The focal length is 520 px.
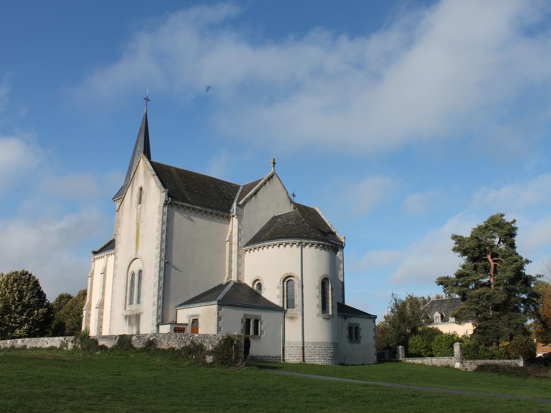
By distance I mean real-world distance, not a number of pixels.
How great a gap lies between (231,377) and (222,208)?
19462 millimetres

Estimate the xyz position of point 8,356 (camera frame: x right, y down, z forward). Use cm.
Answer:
(-1221, 683, 2380)

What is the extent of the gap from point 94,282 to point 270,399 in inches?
1469

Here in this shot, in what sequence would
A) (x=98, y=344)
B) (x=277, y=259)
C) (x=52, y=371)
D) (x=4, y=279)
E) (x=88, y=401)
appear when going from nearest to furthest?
1. (x=88, y=401)
2. (x=52, y=371)
3. (x=98, y=344)
4. (x=277, y=259)
5. (x=4, y=279)

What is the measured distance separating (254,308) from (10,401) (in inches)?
762

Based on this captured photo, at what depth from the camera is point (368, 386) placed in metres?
19.5

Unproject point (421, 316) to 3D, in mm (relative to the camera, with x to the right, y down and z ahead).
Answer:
(13200, 9924, 46864)

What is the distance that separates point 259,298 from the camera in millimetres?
33287

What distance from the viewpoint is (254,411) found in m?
13.5

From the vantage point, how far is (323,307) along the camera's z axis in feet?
110

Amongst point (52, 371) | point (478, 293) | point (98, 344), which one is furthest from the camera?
point (478, 293)

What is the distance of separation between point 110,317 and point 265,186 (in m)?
14.9

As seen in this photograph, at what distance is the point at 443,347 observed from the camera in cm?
4086

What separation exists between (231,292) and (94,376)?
1510 cm

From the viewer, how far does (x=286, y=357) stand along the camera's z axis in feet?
104

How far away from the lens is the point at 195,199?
3700 cm

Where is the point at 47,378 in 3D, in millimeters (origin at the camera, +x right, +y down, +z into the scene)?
(-7373, 5573, 16837)

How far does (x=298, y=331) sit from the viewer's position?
32367 millimetres

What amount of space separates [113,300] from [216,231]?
907 centimetres

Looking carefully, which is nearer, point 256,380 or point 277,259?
point 256,380

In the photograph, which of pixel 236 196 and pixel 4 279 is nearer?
pixel 236 196

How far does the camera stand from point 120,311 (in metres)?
36.9

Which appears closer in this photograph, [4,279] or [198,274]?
[198,274]
